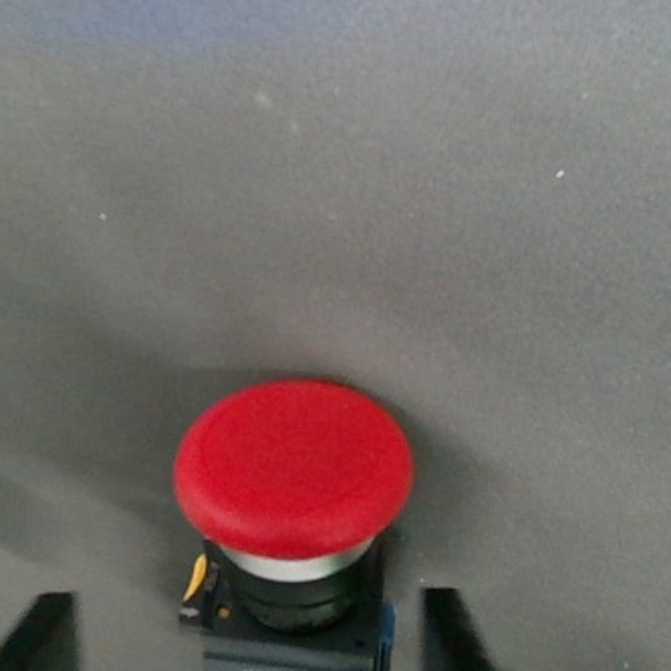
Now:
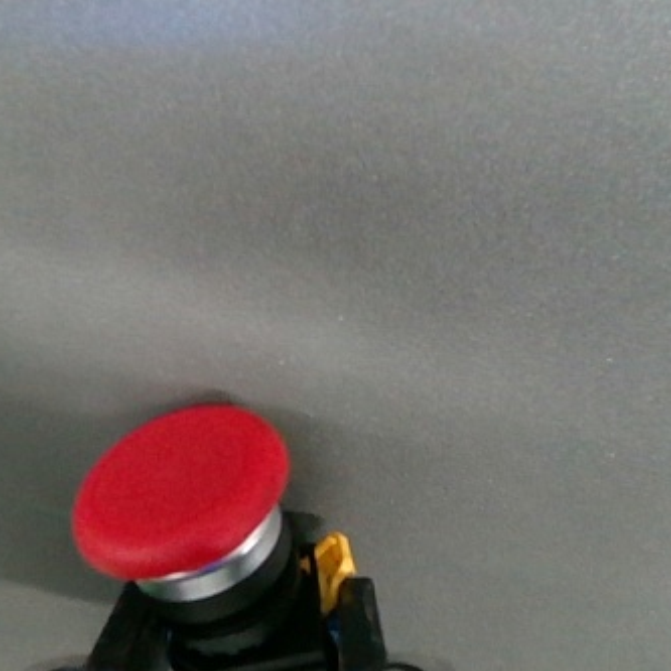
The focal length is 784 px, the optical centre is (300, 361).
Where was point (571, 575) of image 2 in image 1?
out of view
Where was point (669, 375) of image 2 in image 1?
out of view
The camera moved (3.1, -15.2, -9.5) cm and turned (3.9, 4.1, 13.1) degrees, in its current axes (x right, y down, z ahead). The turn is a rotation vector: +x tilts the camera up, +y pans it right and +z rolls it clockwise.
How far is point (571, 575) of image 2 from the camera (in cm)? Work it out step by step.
Same point in image 1: out of view, so can't triangulate
Estimated depth ≈ 16.9 cm
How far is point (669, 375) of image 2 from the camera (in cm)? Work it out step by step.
Same point in image 1: out of view, so can't triangulate
Estimated depth ≈ 14.5 cm
